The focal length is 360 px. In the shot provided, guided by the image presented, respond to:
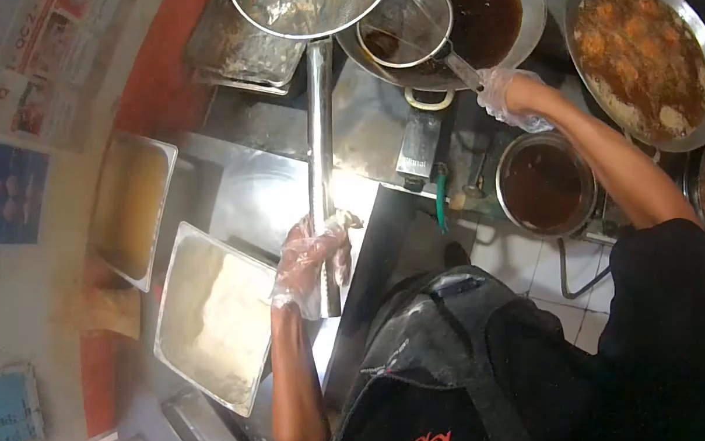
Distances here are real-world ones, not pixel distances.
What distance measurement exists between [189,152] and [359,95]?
0.484 metres

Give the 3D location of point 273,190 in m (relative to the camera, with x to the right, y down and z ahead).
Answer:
(-0.171, -0.063, 0.761)

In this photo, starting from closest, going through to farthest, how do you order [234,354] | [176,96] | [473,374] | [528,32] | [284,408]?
[473,374], [284,408], [528,32], [234,354], [176,96]

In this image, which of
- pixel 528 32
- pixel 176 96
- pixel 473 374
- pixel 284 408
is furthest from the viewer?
pixel 176 96

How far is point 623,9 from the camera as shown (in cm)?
55.7

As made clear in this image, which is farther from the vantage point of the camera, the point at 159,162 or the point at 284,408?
the point at 159,162

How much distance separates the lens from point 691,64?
1.675 ft

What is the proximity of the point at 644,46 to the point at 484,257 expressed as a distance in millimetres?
1059

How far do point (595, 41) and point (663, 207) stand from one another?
536mm

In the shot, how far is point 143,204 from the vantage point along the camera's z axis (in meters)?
0.825

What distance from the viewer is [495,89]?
17.56 inches

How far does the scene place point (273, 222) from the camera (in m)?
0.761

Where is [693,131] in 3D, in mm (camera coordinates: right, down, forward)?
(767, -175, 515)

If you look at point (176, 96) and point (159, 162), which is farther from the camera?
point (176, 96)

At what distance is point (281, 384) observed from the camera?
43.4cm

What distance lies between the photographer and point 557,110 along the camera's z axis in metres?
0.376

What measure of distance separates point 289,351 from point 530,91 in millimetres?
459

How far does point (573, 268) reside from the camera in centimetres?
129.5

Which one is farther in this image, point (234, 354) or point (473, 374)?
point (234, 354)

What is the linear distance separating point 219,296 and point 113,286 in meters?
0.351

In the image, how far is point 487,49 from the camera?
0.702 meters

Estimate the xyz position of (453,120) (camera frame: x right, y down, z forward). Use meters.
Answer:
(0.267, -0.264, 0.904)

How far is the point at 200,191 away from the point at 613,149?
33.04 inches
